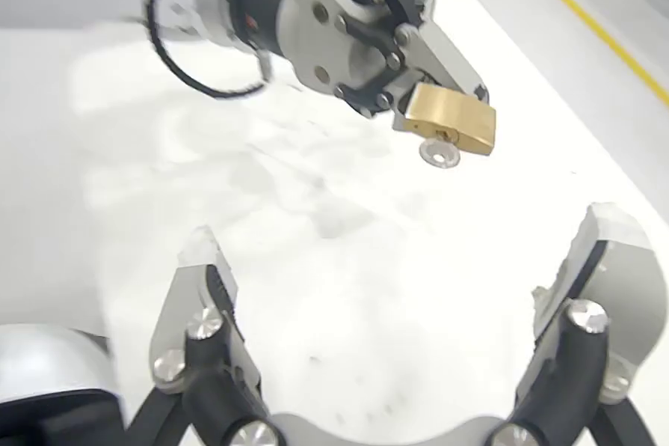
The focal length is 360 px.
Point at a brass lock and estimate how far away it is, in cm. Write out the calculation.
Location: (445, 114)
Opposite edges: (409, 103), (494, 133)
Size in pixels = √((494 - 409)² + (133 - 103)²) = 90 px
Physical size ≈ 4.6 cm
Depth = focal length × physical size / size in pixels = 360 × 4.6 / 90 = 18.4 cm
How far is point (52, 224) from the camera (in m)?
1.092
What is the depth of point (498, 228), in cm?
39.3
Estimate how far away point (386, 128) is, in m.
0.435
